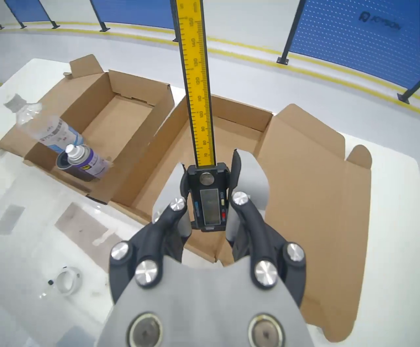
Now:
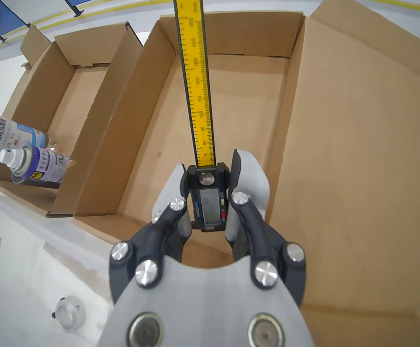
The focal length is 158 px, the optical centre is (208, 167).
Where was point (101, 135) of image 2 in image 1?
[133, 151]
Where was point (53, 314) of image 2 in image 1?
[49, 281]
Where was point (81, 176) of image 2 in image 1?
[113, 175]
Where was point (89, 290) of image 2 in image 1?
[91, 263]
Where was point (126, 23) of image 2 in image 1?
[168, 84]
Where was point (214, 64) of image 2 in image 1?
[217, 124]
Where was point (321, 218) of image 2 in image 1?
hidden
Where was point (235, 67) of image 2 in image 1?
[230, 129]
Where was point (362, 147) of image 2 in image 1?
[287, 191]
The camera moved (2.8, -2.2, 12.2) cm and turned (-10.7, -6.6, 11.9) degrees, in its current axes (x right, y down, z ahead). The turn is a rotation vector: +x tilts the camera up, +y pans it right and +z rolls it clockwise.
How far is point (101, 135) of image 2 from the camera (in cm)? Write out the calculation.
Match in image 1: (133, 151)
Lens distortion: small
Without the rotation = (133, 151) rotated by (10.7, 6.6, -11.9) degrees = (148, 136)
Parallax in x = 148 - 101 = 47 px
Pixels from centre = 148 - 208 = -60 px
Depth = (focal length * move right - pixels from centre * move ahead) / parallax = (158 * 2.8 - (-60) * 12.2) / 47 = (442.4 - (-732)) / 47 = 1174.4 / 47 = 25.0 cm
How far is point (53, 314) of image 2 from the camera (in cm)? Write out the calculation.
Match in image 1: (49, 281)
Lens distortion: too large to triangulate
Depth ≈ 21.9 cm
